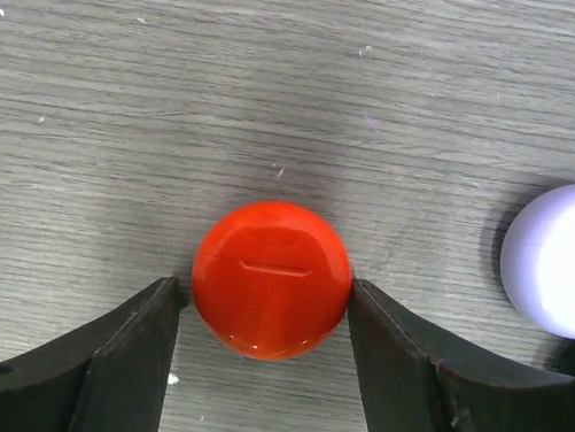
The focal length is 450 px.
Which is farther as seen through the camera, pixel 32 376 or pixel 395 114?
pixel 395 114

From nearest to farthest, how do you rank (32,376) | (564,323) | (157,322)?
(32,376) → (157,322) → (564,323)

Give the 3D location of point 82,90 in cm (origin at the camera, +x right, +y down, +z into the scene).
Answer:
(-6.6, -4.1, 14.4)

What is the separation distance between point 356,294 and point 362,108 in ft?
0.20

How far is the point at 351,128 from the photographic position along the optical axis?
151 millimetres

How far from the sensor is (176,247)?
149 millimetres

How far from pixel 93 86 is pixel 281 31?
63 millimetres

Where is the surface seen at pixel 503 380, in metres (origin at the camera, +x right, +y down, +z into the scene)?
(0.032, 0.024, 0.066)

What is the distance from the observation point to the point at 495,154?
0.506ft

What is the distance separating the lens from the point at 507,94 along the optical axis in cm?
15.3

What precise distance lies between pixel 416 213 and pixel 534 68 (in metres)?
0.06

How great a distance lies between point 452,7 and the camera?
0.493 ft

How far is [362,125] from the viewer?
0.494ft

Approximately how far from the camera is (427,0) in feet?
0.49

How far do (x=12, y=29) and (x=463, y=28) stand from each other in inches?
5.72

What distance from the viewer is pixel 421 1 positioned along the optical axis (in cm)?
14.9

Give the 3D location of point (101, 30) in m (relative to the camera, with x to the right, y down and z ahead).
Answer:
(-0.060, -0.059, 0.144)

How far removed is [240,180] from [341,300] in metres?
0.05

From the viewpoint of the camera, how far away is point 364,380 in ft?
0.40

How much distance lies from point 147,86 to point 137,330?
0.271 ft

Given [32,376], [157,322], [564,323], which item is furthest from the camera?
[564,323]

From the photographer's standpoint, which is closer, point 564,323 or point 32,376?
point 32,376

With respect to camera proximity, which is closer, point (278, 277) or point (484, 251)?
point (278, 277)
